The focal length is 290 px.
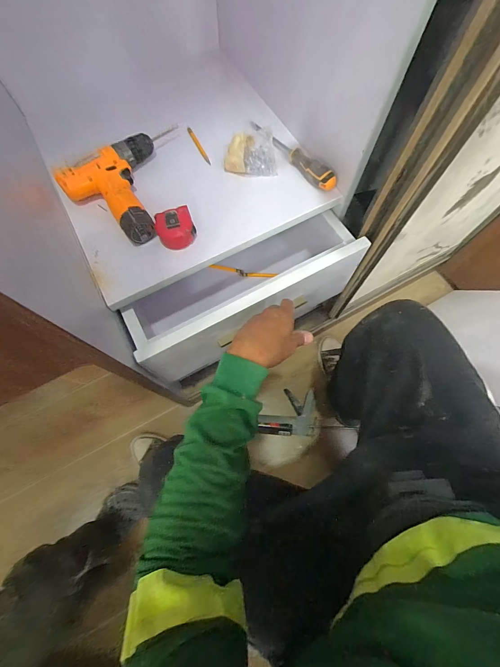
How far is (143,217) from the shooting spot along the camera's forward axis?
481 mm

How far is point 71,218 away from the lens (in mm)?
526

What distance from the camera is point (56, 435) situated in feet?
2.726

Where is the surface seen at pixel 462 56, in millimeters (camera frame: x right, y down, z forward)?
(227, -296, 312)

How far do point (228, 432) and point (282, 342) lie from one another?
0.132 metres

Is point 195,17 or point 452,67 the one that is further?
point 195,17

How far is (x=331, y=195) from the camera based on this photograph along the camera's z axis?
0.556 meters

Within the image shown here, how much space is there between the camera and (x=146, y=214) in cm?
48.8

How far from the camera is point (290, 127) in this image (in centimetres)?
58.8

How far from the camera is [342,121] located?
0.481 m

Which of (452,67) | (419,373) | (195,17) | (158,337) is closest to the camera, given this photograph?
(452,67)

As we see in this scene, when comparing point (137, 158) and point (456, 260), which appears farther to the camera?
point (456, 260)

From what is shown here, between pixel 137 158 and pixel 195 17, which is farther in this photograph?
pixel 195 17

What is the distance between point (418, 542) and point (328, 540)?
0.417 ft

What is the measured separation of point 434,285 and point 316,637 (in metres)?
1.040

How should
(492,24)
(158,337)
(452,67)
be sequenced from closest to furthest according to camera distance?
(492,24) → (452,67) → (158,337)

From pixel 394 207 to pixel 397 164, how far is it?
0.218 feet

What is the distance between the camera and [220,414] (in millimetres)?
337

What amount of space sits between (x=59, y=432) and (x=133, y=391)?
249 mm

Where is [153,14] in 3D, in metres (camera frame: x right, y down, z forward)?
(-0.192, -0.631, 0.577)

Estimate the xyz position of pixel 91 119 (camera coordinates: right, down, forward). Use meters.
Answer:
(-0.296, -0.402, 0.546)

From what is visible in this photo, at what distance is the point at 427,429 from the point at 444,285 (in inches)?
31.41

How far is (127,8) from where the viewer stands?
0.556 meters
